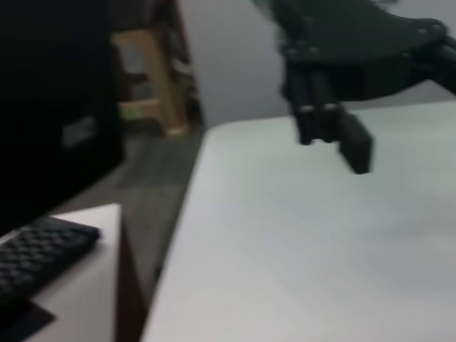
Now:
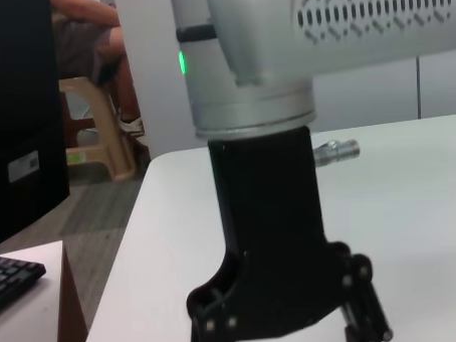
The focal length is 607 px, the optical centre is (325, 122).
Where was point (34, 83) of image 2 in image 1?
[89, 46]
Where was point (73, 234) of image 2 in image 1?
[128, 189]
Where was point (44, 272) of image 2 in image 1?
[100, 236]
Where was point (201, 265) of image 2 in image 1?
[264, 253]
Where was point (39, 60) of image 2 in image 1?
[94, 22]
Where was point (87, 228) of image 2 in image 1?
[142, 183]
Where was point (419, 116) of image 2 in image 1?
out of view
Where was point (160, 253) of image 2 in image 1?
[220, 238]
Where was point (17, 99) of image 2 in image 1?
[72, 62]
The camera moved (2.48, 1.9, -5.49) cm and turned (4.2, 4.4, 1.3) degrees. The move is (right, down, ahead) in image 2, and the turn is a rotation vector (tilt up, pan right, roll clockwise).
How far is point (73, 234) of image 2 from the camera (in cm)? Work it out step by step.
Same point in image 1: (128, 189)
Lens distortion: small
Without the rotation = (128, 189) rotated by (-4.2, -4.4, -1.3) degrees = (75, 242)
Shift in y = 242 - 234 = 8 px, too small to triangulate
Depth by eye ~ 206.3 cm
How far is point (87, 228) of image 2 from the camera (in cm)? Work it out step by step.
Same point in image 1: (142, 183)
Lens distortion: small
Without the rotation = (142, 183) rotated by (-4.2, -4.4, -1.3) degrees = (90, 236)
Shift in y = 236 - 228 = 8 px, too small to triangulate
Depth by eye ~ 209.0 cm
